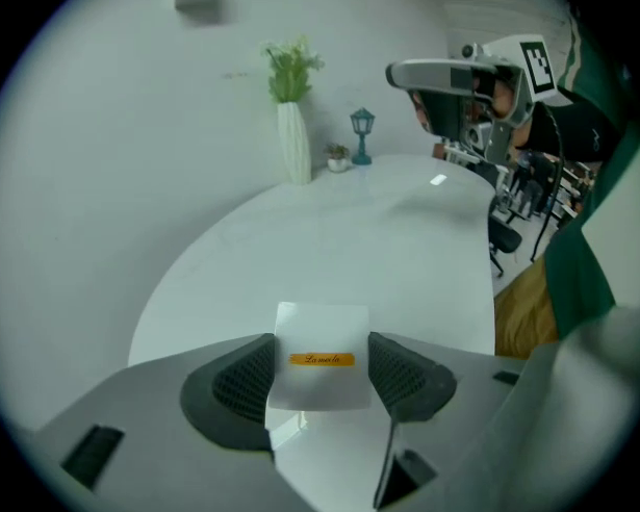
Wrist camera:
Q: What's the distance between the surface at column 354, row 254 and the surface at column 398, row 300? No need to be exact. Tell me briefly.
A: 4 in
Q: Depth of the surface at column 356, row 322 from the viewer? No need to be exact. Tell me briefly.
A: Maybe 4 in.
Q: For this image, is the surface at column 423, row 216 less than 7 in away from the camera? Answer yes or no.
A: no
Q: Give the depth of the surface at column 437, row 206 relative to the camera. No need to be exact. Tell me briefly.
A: Depth: 12 in.
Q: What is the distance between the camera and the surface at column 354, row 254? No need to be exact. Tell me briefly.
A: Around 9 in.
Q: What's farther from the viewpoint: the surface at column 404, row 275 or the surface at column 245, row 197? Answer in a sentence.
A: My answer is the surface at column 245, row 197.
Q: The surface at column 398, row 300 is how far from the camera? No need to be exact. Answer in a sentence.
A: It's 7 in away.
